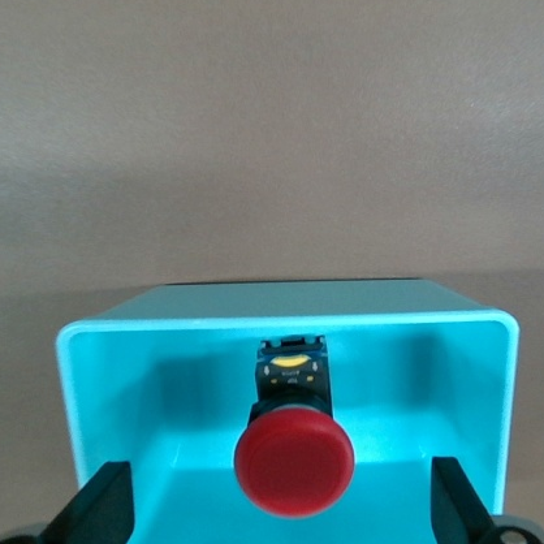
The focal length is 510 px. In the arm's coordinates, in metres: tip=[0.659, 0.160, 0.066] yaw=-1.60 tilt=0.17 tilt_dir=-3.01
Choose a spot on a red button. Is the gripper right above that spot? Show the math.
Red button: at (293, 456)
Spot straight below the gripper: (284, 470)
Error right in the picture: about 0.003 m
Error up in the picture: about 0.011 m
Picture right, in the arm's axes = (cos(yaw), sin(yaw)) = (cos(-1.60), sin(-1.60)) = (-0.029, -1.000)
Picture up, in the arm's axes = (-sin(yaw), cos(yaw)) = (1.000, -0.029)
Move = error right * picture right + error up * picture up = 0.003 * (-0.029, -1.000) + 0.011 * (1.000, -0.029) = (0.011, -0.003) m
Goal = tip + move = (0.659, 0.160) + (0.011, -0.003) = (0.670, 0.157) m
Distance to move = sqrt(0.011^2 + (-0.003)^2) = 0.011 m
Lined up (within 0.02 m)? 0.011 < 0.02, so yes
